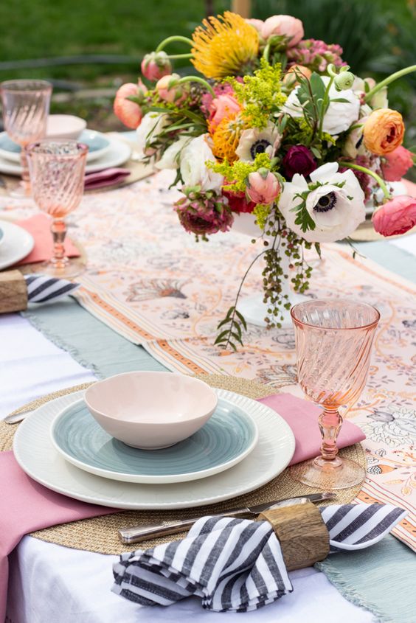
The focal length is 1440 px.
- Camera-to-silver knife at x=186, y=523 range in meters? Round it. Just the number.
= 1.3
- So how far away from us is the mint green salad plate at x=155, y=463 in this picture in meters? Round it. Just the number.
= 1.4
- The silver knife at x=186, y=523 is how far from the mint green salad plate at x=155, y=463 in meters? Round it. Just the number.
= 0.1
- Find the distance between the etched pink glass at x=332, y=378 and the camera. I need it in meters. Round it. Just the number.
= 1.4
